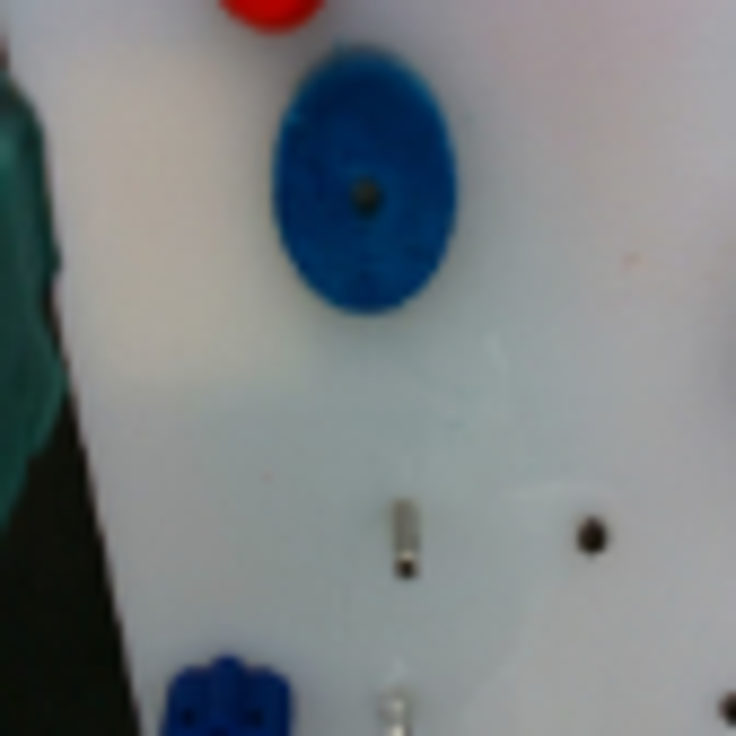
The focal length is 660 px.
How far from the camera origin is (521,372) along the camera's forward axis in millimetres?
277

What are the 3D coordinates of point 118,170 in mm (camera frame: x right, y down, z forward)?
(-115, -91, 279)

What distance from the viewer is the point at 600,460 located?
0.932 feet

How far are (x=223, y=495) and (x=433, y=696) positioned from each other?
0.538 feet

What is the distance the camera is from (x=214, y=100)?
10.35 inches

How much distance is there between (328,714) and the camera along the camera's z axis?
0.36m

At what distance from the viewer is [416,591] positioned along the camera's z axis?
320mm

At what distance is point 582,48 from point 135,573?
343mm

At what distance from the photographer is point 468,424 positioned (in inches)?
11.30

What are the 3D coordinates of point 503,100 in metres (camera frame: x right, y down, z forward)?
(0.052, -0.106, 0.243)

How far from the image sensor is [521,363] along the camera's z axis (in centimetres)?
27.6

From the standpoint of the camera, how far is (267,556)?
326 mm

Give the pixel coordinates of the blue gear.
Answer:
(363, 188)

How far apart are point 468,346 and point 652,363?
0.263ft

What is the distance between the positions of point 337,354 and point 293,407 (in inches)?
1.33
